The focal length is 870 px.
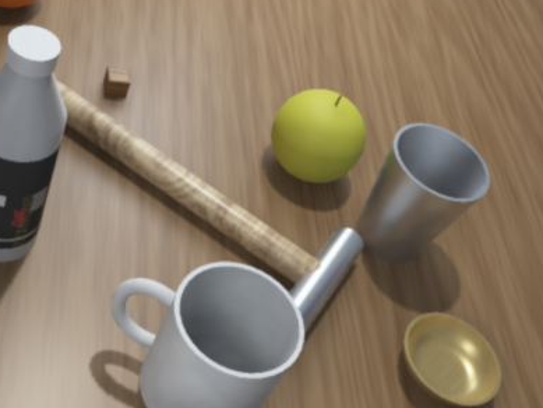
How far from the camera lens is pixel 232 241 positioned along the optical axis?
0.691m

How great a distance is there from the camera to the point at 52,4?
0.801m

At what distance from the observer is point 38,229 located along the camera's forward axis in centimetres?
60.8

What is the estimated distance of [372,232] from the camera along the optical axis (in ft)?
2.379

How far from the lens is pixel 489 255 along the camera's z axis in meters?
0.789

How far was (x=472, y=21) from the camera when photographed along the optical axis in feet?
3.443

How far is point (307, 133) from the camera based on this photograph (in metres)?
0.714

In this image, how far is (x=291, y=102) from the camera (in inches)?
28.94
